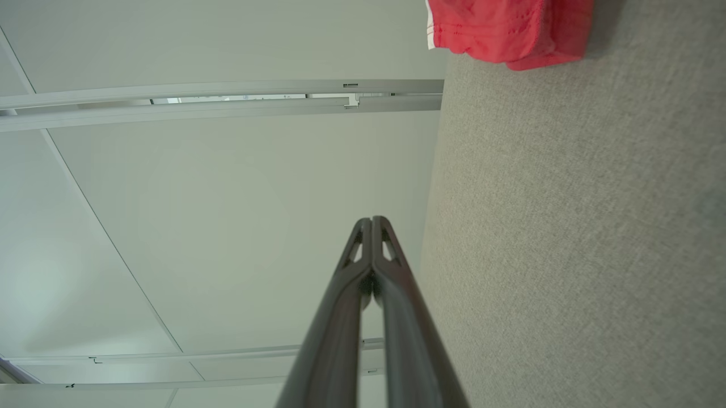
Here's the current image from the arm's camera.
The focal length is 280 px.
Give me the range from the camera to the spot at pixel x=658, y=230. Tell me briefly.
The range from the camera to the spot at pixel x=658, y=230 is 11.2 centimeters.
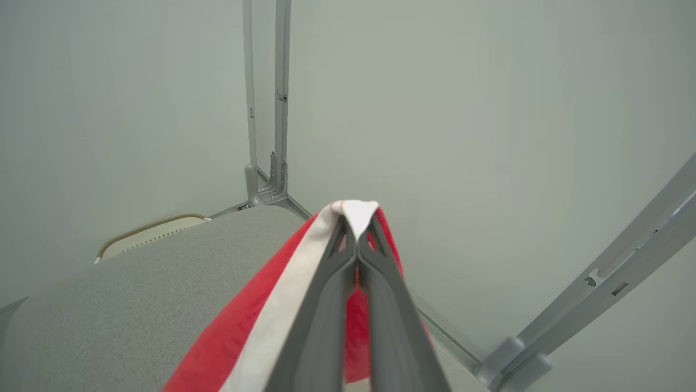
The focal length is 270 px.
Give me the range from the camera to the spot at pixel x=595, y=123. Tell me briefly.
The range from the camera to the spot at pixel x=595, y=123 is 38.7 centimeters.
